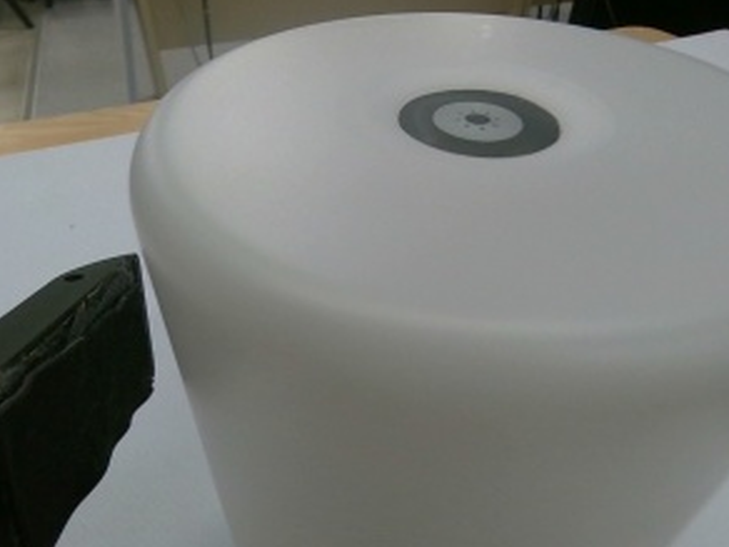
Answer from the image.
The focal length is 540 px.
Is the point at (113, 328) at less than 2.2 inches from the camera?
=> nope
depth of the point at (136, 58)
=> 61.3 inches
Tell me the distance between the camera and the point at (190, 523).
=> 5.9 inches
